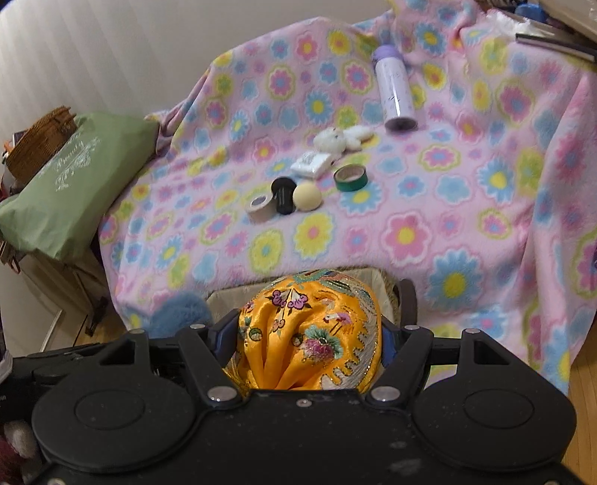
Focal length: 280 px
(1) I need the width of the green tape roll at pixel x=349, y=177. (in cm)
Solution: 5 cm
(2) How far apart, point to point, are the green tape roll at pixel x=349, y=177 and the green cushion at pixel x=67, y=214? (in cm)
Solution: 57 cm
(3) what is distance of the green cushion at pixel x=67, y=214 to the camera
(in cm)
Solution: 43 cm
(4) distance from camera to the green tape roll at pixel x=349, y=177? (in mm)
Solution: 385 mm
